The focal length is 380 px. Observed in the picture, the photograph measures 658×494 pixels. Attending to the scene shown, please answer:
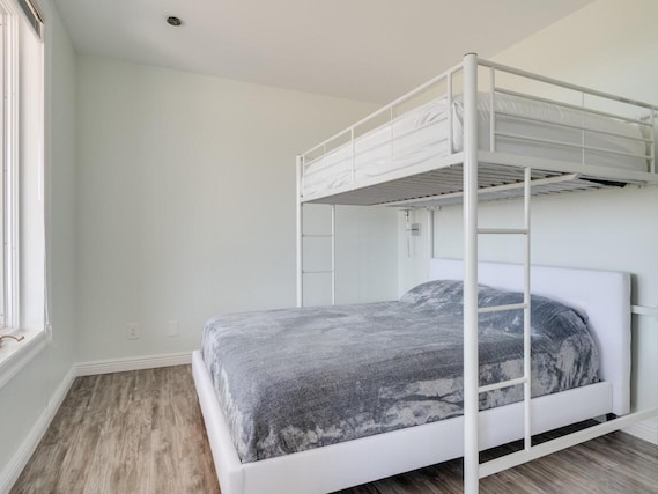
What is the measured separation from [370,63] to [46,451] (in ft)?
11.2

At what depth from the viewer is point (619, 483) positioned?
1.67 metres

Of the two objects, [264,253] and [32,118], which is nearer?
[32,118]

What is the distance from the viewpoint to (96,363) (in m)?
3.19

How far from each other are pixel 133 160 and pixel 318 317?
212cm

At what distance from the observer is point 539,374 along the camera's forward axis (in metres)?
1.88

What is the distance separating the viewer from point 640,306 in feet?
6.76

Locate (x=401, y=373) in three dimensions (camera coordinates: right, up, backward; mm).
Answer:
(318, -548, -1654)

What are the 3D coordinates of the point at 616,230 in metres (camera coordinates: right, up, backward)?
(1.68, 0.09, -2.18)

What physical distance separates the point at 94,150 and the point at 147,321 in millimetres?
1479

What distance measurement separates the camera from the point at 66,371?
284 centimetres

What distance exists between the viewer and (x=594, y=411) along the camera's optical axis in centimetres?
199

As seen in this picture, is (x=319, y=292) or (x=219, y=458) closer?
(x=219, y=458)

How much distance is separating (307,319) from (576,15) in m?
2.62

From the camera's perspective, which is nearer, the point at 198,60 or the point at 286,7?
the point at 286,7

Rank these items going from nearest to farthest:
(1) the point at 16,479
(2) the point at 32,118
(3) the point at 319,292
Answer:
1. (1) the point at 16,479
2. (2) the point at 32,118
3. (3) the point at 319,292

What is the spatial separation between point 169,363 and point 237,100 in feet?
8.13

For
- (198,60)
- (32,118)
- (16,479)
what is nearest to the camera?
(16,479)

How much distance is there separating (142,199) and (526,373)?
10.3ft

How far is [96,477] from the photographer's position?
1785 millimetres

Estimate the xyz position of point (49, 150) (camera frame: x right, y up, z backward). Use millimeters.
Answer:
(-1701, 584, -2384)

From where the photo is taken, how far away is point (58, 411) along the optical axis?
97.9 inches

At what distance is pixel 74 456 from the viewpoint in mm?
1963
